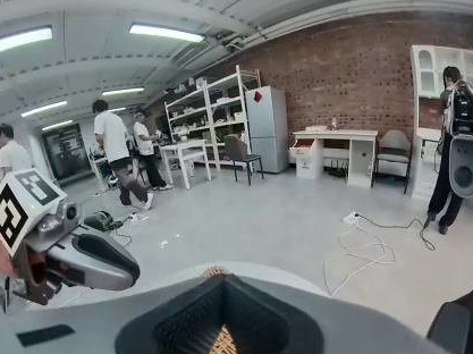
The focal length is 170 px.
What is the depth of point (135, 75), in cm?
396.2
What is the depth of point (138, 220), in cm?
215.5
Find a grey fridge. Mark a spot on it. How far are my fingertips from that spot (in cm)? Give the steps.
Where the fingertips would meet: at (213, 272), depth ≈ 10.7 cm
Grey fridge: at (265, 112), depth ≈ 266.1 cm
Ahead = object depth - fingertip depth = 266.1 - 10.7 = 255.4 cm
Right of the fingertips ≈ 70.4 cm
Down from the fingertips ≈ -137.8 cm
Distance = sqrt(ahead^2 + right^2 + down^2) = sqrt(255.4^2 + 70.4^2 + (-137.8)^2) = 298.6 cm
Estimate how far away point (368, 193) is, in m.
1.82
